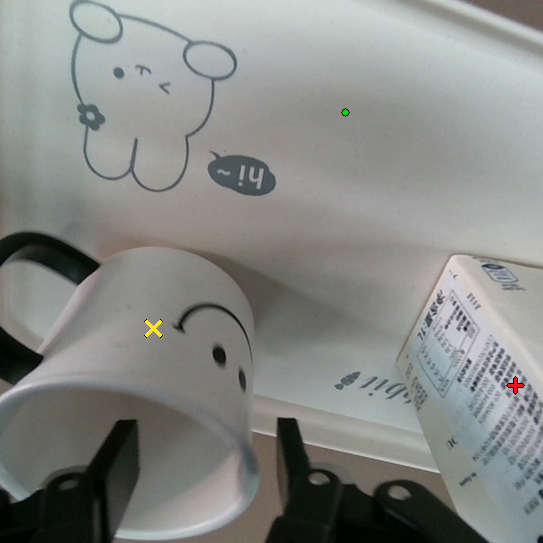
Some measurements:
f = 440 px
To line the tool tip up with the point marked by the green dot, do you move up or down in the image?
up

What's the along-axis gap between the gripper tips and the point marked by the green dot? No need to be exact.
approx. 1 centimetre

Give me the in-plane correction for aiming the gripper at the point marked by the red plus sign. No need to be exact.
right: 10 centimetres, up: 3 centimetres

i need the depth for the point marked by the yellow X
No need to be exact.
approx. 15 centimetres

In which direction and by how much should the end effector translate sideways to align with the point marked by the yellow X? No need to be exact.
left: 2 centimetres

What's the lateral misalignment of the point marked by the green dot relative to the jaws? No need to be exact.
right: 5 centimetres

